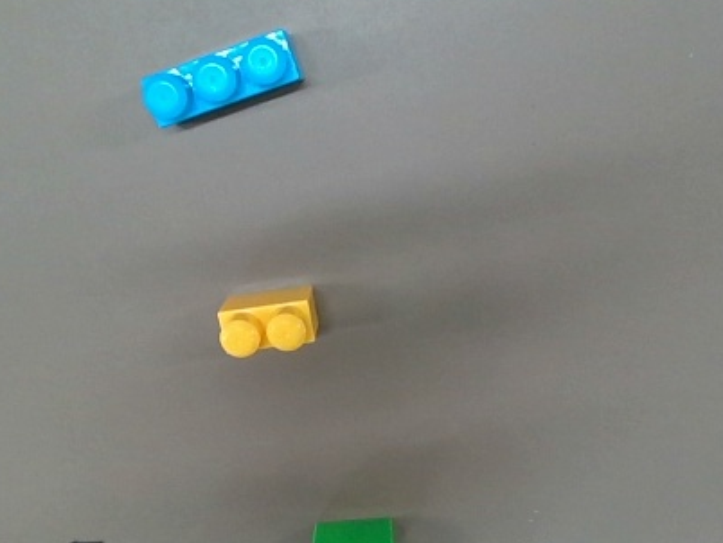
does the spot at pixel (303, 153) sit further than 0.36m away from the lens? yes
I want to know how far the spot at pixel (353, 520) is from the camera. 0.557m
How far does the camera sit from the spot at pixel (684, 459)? 0.543m
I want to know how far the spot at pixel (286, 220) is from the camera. 0.491m
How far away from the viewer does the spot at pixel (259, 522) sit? 0.557m
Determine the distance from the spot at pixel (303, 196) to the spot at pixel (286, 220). 0.020m
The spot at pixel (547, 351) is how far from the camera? 0.517m
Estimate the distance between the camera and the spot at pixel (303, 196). 0.487m
